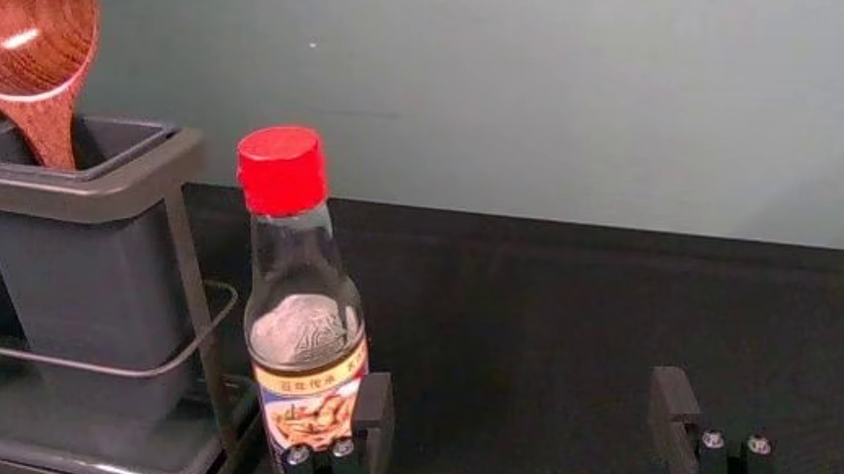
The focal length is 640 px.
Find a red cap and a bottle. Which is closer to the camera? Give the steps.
Red cap: at (281, 173), depth ≈ 22.4 cm
Bottle: at (303, 315), depth ≈ 25.0 cm
Comparison: 22.4 < 25.0
Answer: red cap
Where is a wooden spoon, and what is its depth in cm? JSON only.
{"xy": [28, 5], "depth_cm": 25.4}
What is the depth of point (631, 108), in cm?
79.3
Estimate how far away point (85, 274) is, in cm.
24.2
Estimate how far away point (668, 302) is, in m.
0.432
